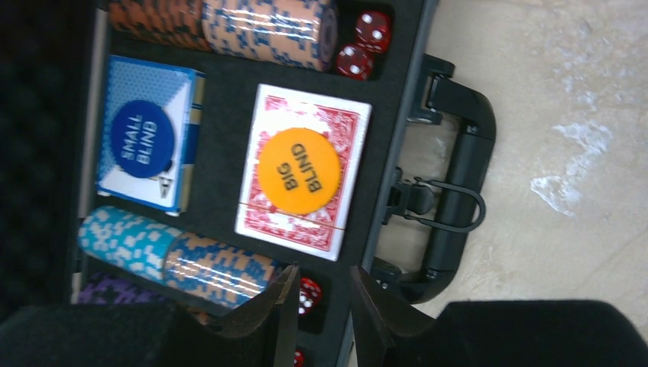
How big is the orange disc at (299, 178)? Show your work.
Real size ≈ 4.9 cm
Endpoints: (299, 128), (299, 214)
Apparent size = 214 − 128 = 86 px
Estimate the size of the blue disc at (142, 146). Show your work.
Real size ≈ 4.8 cm
Endpoints: (142, 100), (142, 177)
Apparent size = 177 − 100 = 77 px
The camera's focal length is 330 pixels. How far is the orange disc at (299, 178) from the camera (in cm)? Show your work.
Distance = focal length × real size ÷ apparent size = 330 × 4.9 ÷ 86 = 18.8 cm
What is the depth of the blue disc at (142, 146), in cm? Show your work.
Distance = focal length × real size ÷ apparent size = 330 × 4.8 ÷ 77 = 20.6 cm
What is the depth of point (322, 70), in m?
0.187
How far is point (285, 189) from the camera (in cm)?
19.0
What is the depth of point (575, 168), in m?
0.209
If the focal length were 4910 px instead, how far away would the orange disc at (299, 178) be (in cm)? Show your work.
Distance = focal length × real size ÷ apparent size = 4910 × 4.9 ÷ 86 = 279.8 cm
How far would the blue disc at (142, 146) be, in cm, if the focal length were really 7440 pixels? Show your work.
Distance = focal length × real size ÷ apparent size = 7440 × 4.8 ÷ 77 = 463.8 cm
